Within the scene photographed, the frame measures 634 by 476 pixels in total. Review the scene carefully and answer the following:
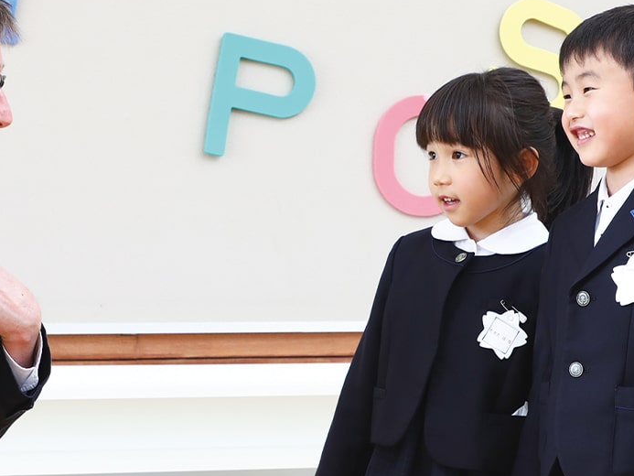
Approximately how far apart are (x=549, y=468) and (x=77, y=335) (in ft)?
4.11

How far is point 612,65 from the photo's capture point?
1953 millimetres

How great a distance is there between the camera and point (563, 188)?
227 centimetres

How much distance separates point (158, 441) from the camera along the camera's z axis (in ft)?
9.25

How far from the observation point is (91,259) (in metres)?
2.77

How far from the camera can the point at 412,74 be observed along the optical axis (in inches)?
118

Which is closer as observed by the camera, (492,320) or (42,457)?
(492,320)

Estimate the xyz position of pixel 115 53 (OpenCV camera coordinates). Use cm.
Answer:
(-47, -43, 277)

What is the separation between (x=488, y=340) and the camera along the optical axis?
2057 mm

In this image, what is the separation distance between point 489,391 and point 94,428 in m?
1.10

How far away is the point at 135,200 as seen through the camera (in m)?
2.80

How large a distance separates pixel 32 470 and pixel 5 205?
589 millimetres

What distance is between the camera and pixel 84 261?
2.77m

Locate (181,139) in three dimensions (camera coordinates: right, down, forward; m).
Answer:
(-0.32, -0.23, 2.82)

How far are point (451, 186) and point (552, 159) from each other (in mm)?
218

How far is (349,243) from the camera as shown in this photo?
2.96m

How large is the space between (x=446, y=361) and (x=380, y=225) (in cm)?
94

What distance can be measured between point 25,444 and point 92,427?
0.15 meters

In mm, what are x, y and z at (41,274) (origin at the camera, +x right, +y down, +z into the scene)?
(-624, 82, 2730)

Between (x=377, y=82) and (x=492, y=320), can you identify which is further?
(x=377, y=82)
